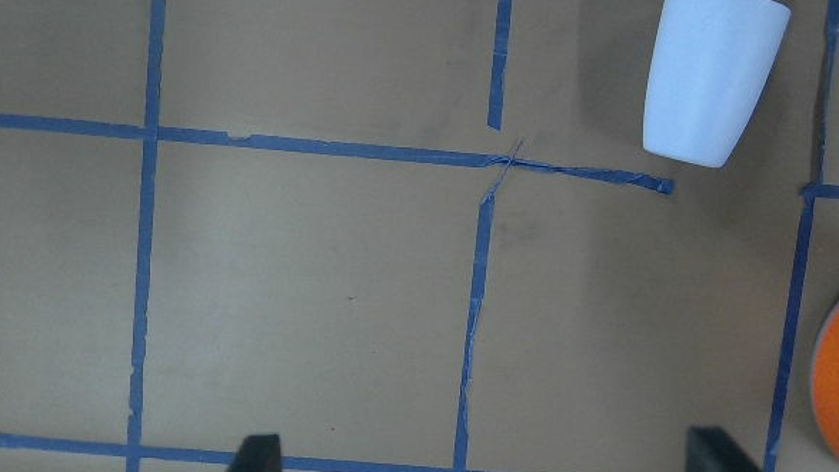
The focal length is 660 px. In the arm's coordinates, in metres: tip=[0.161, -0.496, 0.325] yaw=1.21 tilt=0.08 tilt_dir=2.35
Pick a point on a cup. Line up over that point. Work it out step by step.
Cup: pixel (718, 39)
Where the gripper would land: (436, 270)
Offset right in the picture ≈ 0.175 m
Offset up in the picture ≈ 0.148 m
Picture right, in the arm's axes = (cos(yaw), sin(yaw)) = (cos(1.21), sin(1.21)) = (0.353, 0.936)
Picture up, in the arm's axes = (-sin(yaw), cos(yaw)) = (-0.936, 0.353)
Move = offset right · picture right + offset up · picture up = 0.175 · (0.353, 0.936) + 0.148 · (-0.936, 0.353) = (-0.077, 0.216) m
New position = tip + move = (0.161, -0.496) + (-0.077, 0.216) = (0.084, -0.280) m
Length of the move = √((-0.077)² + 0.216²) = 0.229 m
Lined up to begin with (within 0.02 m)? 0.229 ≥ 0.02, so no
